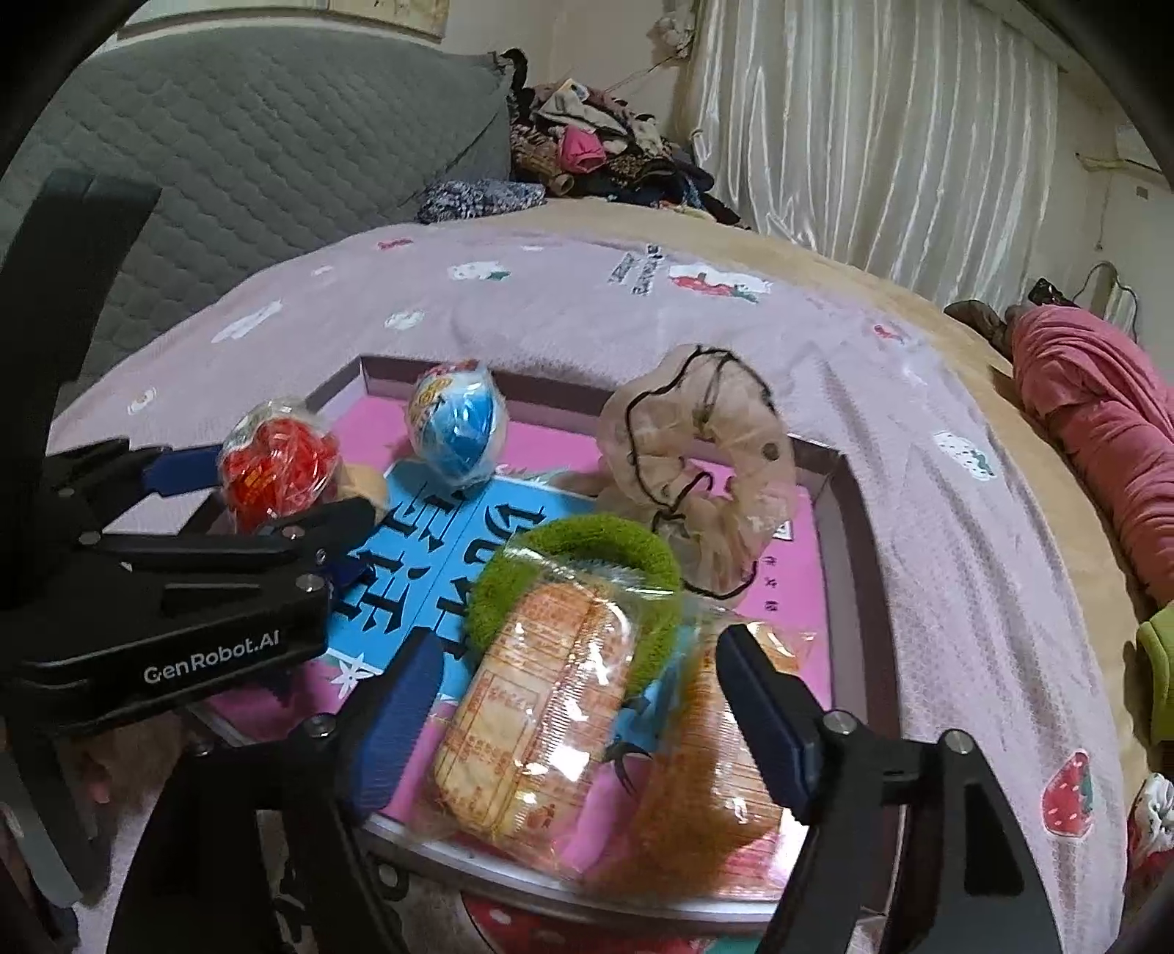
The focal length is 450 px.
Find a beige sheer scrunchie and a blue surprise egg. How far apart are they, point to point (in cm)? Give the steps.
Beige sheer scrunchie: at (697, 469), depth ~ 18.8 cm
Blue surprise egg: at (458, 432), depth ~ 18.7 cm
Offset in the image plane ~ 10.4 cm
Depth offset = 18.8 - 18.7 = 0.1 cm
Straight-line distance = sqrt(offset in the image plane**2 + depth offset**2) = sqrt(10.4**2 + 0.1**2) = 10.4 cm
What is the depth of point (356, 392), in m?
0.262
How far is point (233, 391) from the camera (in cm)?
26.8
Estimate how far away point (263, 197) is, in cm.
47.2
